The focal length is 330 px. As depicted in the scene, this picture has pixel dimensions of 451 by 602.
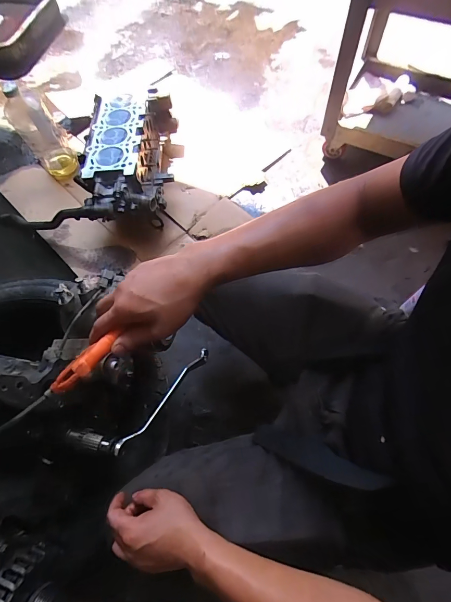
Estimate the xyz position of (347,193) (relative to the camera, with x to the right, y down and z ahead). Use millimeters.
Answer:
(146, -127, 393)

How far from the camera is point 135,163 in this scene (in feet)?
2.856

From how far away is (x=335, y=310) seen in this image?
0.506m

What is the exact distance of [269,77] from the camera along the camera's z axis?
53.97 inches

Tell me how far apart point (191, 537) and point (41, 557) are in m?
0.234

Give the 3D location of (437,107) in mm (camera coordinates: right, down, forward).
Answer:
(689, -626, 1069)

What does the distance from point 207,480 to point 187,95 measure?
1.398 meters

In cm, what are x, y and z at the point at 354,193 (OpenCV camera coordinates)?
(15.4, -12.6, 39.0)

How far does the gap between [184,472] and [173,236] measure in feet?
2.255

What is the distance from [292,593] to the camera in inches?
12.61

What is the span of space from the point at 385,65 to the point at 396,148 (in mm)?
369

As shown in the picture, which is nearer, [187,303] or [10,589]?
[187,303]

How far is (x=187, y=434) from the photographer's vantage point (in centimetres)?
74.2

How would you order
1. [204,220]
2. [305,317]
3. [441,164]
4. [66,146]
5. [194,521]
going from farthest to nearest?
[66,146] → [204,220] → [305,317] → [194,521] → [441,164]

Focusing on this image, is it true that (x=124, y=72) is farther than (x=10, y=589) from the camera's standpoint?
Yes

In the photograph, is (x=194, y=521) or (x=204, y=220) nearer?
(x=194, y=521)

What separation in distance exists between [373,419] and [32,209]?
1.117 metres

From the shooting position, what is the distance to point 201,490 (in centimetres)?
45.0

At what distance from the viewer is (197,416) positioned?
762 mm

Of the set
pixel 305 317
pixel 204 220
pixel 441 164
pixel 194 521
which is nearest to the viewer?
pixel 441 164

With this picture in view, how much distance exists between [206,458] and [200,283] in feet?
0.995

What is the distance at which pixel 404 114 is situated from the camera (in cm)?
106.5

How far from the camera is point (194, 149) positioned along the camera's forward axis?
1.215m
